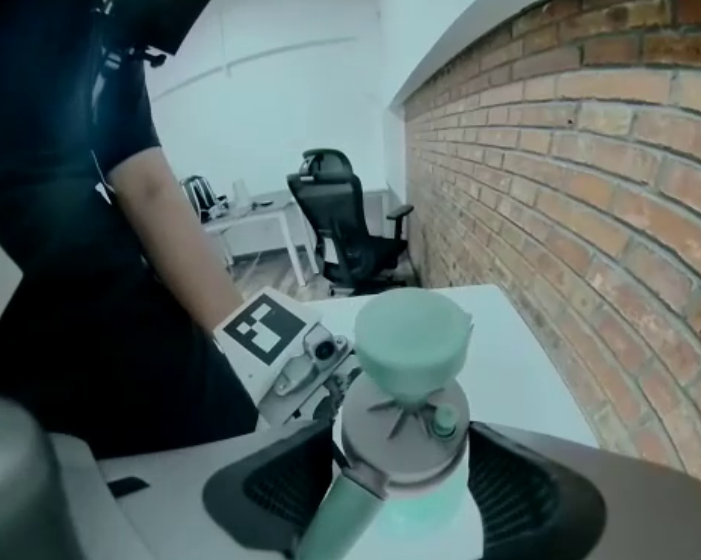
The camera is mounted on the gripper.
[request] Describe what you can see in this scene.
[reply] A gripper with dark, ridged pads is at a rounded, pale green and grey item with a bowl-shaped top, over a white table. On the left is a person in dark clothing, with a device bearing a black and white square marker near their hand. Behind are a black office chair, a white desk with some things on it, and a brick wall on the right.
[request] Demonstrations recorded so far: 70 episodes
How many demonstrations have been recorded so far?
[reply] So far, 70 episodes have been recorded.
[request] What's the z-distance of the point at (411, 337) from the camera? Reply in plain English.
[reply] Its depth is about 6.3 cm.
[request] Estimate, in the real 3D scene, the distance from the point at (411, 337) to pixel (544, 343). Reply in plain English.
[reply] About 51.4 cm, straight-line.
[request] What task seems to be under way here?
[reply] Someone seems to be using hand-held grippers to handle a pale green and grey item at a white table.
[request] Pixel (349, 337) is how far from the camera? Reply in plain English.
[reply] Maybe 51.9 cm.
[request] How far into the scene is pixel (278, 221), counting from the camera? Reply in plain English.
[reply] 270.4 cm or so.
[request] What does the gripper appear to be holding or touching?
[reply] A pale green and grey rounded item
